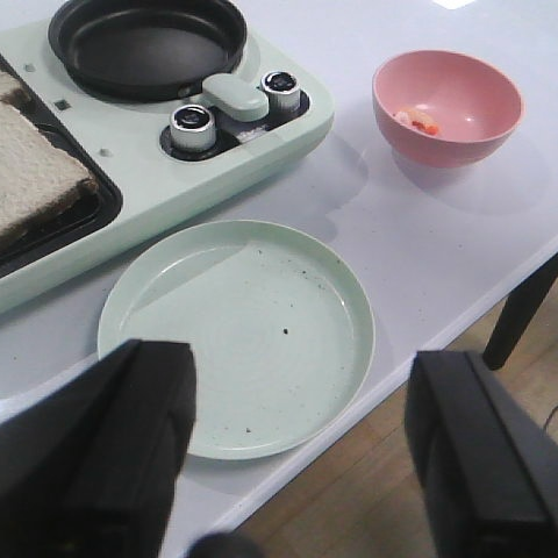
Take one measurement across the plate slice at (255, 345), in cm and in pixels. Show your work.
Physical span ≈ 17.9 cm
Edges: (160, 242), (328, 423)
Apparent span = sqrt((328 - 160)^2 + (423 - 242)^2) = 247 px
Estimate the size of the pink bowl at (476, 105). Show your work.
Physical span ≈ 13.2 cm
Edges: (374, 108), (522, 108)
Apparent span = 522 - 374 = 148 px
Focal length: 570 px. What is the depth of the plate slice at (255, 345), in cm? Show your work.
Distance from the camera = focal length * physical span / apparent span = 570 * 17.9 / 247 = 41.3 cm
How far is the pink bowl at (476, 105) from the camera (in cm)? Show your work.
Distance from the camera = focal length * physical span / apparent span = 570 * 13.2 / 148 = 50.8 cm
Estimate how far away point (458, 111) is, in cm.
55.4
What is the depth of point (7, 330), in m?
0.393
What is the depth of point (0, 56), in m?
0.481
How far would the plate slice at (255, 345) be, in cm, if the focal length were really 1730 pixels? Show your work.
Distance from the camera = focal length * physical span / apparent span = 1730 * 17.9 / 247 = 125.4 cm
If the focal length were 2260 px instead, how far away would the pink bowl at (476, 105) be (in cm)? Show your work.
Distance from the camera = focal length * physical span / apparent span = 2260 * 13.2 / 148 = 201.6 cm
